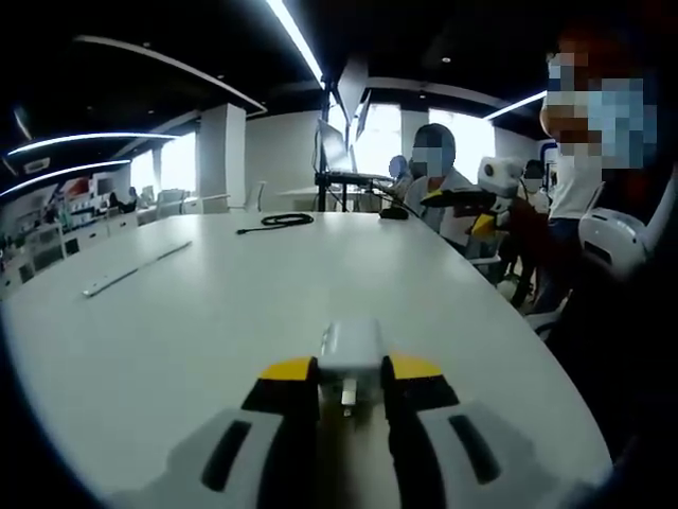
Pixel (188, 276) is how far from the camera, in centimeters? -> 27.1 cm.
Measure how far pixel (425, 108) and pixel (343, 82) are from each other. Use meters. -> 4.456 m.
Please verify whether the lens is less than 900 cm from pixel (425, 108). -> Yes.
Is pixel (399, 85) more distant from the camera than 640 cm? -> No.
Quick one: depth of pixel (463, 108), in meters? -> 3.633 m.
